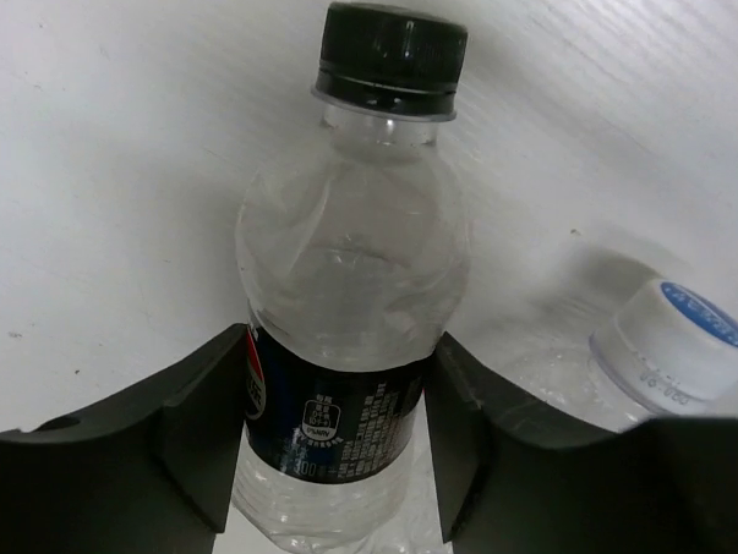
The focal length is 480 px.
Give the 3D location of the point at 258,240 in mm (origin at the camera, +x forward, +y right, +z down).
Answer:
(114, -26, -9)

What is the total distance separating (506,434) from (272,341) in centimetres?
6.5

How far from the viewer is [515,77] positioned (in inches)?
4.96

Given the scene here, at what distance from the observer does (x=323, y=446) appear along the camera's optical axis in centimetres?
12.6

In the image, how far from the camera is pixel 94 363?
0.198 meters

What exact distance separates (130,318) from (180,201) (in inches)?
2.33

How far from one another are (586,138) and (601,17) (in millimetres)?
29

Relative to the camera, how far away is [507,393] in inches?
3.61

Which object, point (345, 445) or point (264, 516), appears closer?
point (345, 445)

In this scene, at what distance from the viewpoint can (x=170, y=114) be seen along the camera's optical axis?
0.140 m

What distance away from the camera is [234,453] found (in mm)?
123

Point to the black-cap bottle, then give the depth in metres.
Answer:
(351, 264), 0.108 metres

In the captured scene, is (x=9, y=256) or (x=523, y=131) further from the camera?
(x=9, y=256)

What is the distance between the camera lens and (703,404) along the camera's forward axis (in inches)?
4.70

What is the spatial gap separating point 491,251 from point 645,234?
4.5cm

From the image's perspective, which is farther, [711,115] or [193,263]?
[193,263]

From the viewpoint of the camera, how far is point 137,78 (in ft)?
0.444

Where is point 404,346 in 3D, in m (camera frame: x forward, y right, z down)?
(0.118, 0.009, 0.017)
